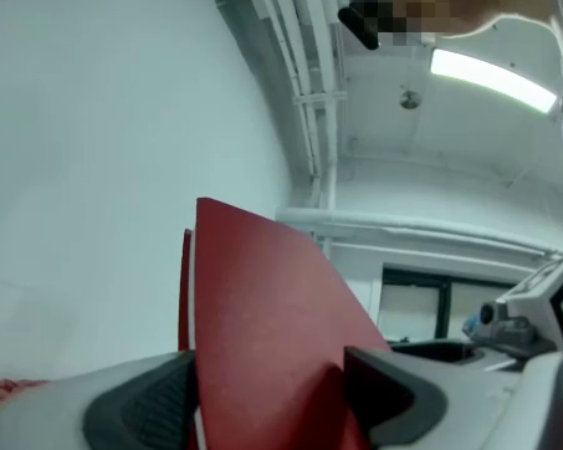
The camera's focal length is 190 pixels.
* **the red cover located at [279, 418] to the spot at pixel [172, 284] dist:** 80 cm
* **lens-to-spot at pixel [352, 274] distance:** 199 cm
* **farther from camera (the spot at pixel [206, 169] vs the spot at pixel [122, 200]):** the spot at pixel [206, 169]
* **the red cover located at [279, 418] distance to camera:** 5 cm
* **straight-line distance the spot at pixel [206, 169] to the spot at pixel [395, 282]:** 225 cm
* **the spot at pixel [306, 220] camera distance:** 186 cm
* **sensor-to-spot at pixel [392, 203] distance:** 203 cm
